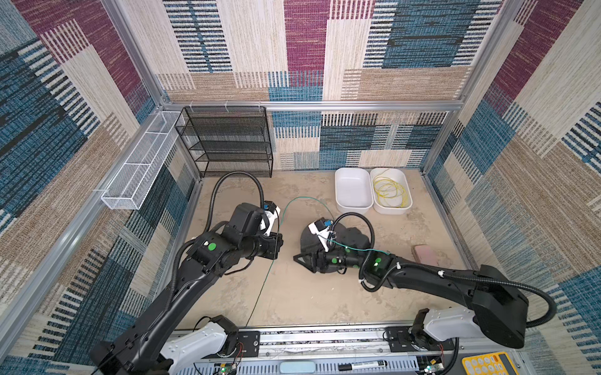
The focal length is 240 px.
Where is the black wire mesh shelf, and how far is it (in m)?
(221, 142), 1.127 m
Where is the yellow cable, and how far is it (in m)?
(390, 193), 1.138 m
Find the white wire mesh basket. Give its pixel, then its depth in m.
(123, 192), 0.703 m
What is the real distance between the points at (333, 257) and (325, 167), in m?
0.688
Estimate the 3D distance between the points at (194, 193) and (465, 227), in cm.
125.7
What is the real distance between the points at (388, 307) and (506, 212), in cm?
50.2
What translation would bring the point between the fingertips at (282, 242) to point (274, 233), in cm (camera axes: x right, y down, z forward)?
-1.1, -4.1, -9.3
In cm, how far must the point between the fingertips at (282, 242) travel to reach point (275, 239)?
10.9
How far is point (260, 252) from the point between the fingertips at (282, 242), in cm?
12.6
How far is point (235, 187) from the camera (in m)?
1.177
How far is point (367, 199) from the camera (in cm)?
110.9
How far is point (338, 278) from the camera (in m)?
0.878
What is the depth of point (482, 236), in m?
0.890
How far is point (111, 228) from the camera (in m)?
0.700
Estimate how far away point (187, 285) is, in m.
0.424
